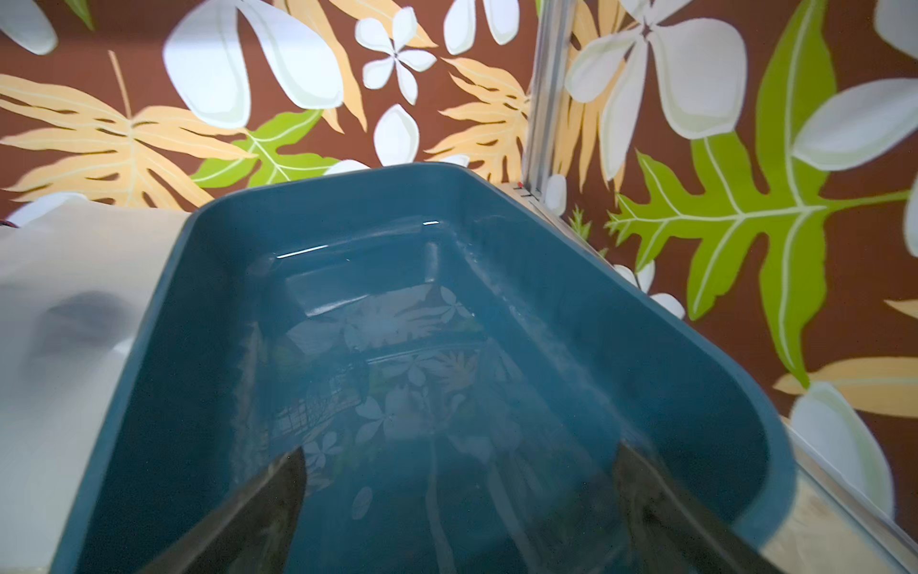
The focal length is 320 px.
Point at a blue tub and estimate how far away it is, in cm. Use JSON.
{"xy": [377, 319], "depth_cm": 26.7}
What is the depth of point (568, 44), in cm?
43.1
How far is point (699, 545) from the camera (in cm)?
6.4
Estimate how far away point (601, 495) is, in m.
0.169
